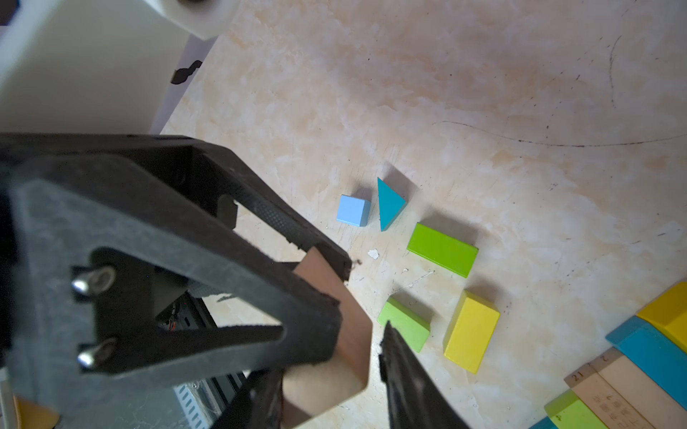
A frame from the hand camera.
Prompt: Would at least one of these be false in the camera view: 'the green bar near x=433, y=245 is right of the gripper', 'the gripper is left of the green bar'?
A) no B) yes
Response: A)

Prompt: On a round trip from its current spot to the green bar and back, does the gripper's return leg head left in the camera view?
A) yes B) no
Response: A)

